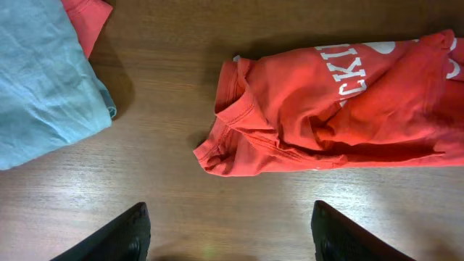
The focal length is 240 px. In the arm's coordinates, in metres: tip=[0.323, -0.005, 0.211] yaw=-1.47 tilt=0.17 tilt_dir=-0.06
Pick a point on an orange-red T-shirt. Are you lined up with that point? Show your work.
Orange-red T-shirt: at (341, 105)
Going straight down, the gripper lands at: (228, 116)
Offset right in the image ≈ 0.140 m
Offset up in the image ≈ 0.008 m
Image right, in the arm's axes = (cos(yaw), sin(yaw)) = (cos(-1.47), sin(-1.47)) = (0.101, -0.995)
Image up, in the arm's axes = (-sin(yaw), cos(yaw)) = (0.995, 0.101)
Move = offset right × image right + offset up × image up = 0.140 × (0.101, -0.995) + 0.008 × (0.995, 0.101) = (0.022, -0.138) m
Goal = tip + move = (0.323, -0.005) + (0.022, -0.138) = (0.345, -0.143) m
Length of the move = √(0.022² + (-0.138)²) = 0.140 m
Lined up (within 0.02 m)? 0.140 ≥ 0.02, so no
